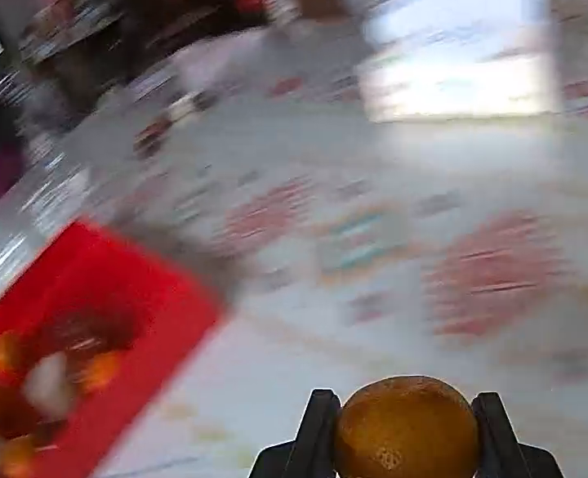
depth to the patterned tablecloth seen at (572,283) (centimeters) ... 21.9
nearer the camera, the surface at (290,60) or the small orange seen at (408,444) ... small orange seen at (408,444)
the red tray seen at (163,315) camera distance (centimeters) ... 27.4
